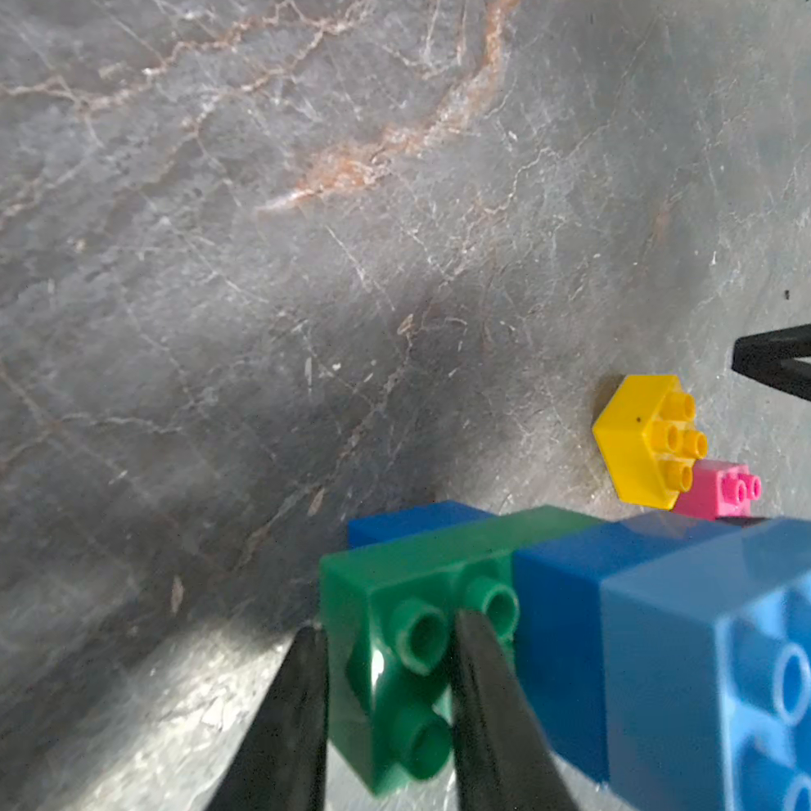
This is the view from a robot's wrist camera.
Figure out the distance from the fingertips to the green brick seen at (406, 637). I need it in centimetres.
1.2 cm

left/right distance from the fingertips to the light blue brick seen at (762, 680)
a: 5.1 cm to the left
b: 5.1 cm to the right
b: 5.1 cm to the right

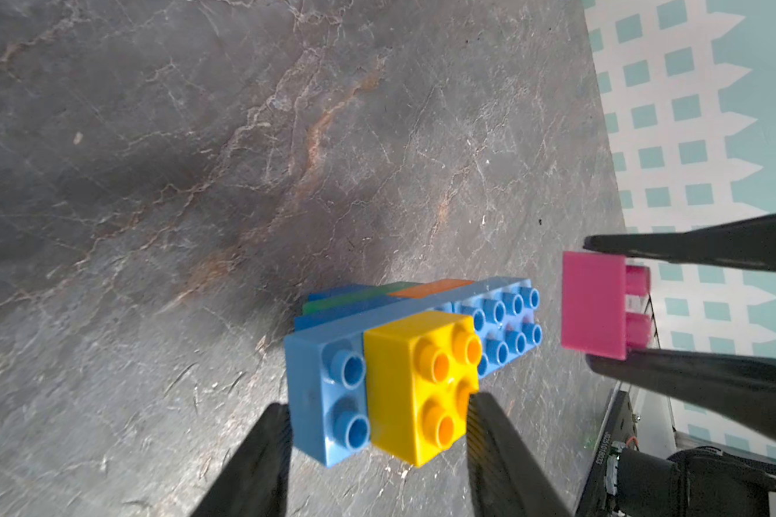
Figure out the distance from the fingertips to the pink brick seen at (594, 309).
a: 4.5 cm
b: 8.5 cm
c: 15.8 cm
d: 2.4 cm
b: 8.5 cm

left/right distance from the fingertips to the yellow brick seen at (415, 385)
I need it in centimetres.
1.1 cm to the right

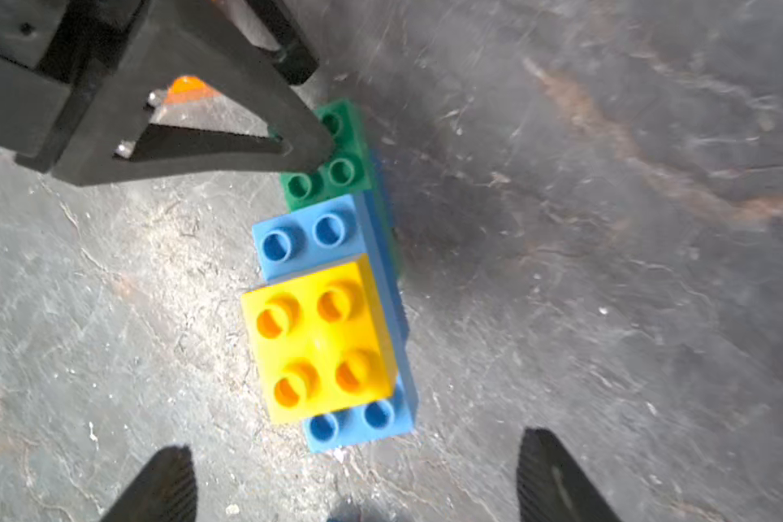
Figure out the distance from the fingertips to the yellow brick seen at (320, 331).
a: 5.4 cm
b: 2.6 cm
a: 5.4 cm

